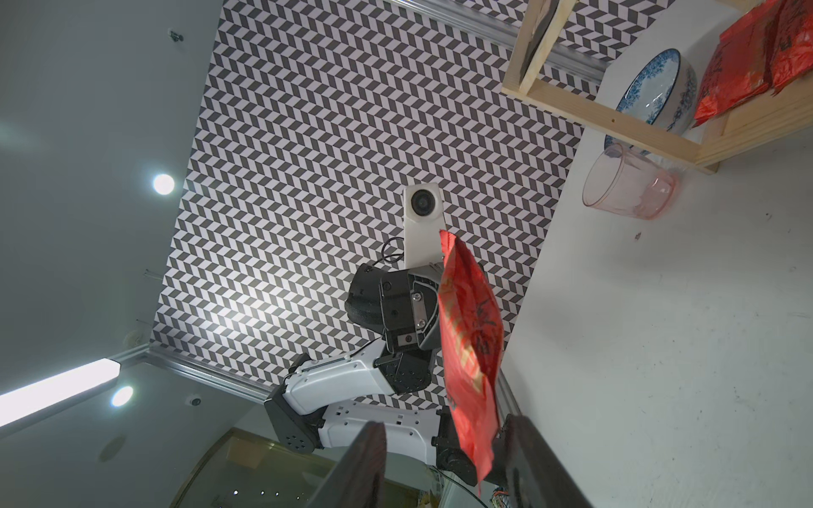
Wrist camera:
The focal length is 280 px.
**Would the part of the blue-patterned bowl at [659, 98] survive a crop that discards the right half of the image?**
No.

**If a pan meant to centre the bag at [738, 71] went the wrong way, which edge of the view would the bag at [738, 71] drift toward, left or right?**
Right.

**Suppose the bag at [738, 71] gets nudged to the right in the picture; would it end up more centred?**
No.

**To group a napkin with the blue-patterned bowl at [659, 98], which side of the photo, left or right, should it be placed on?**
Right.

